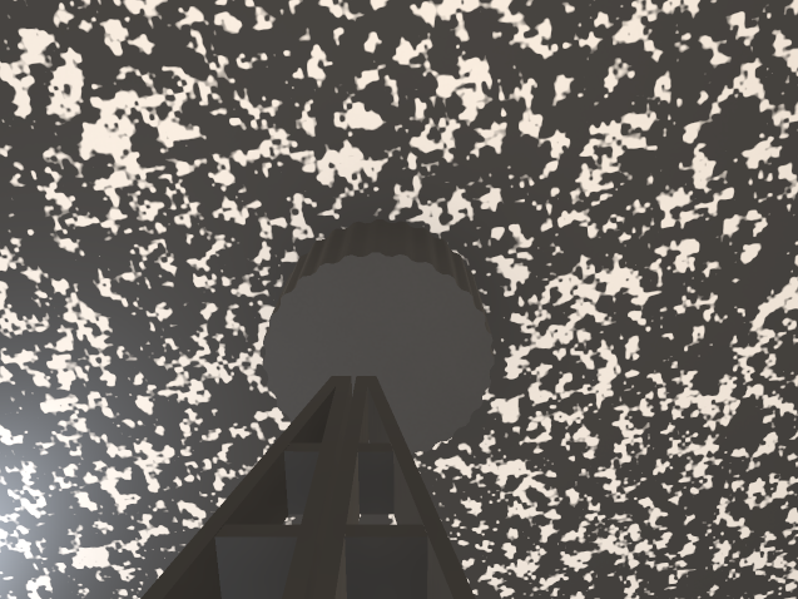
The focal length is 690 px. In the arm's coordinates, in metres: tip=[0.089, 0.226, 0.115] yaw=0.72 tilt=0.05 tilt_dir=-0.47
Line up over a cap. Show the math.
Cap: at (383, 327)
Spot straight below the gripper: (365, 313)
Offset right in the image ≈ 0.004 m
Offset up in the image ≈ -0.003 m
Image right, in the arm's axes = (cos(yaw), sin(yaw)) = (cos(0.72), sin(0.72)) = (0.752, 0.659)
Image up, in the arm's axes = (-sin(yaw), cos(yaw)) = (-0.659, 0.752)
Move = offset right × image right + offset up × image up = 0.004 × (0.752, 0.659) + (-0.003) × (-0.659, 0.752) = (0.005, 0.000) m
Target = tip + move = (0.089, 0.226) + (0.005, 0.000) = (0.094, 0.226) m
Length of the move = √(0.005² + 0.000²) = 0.005 m
Lined up before the move (within 0.02 m)? 0.005 < 0.02, so yes
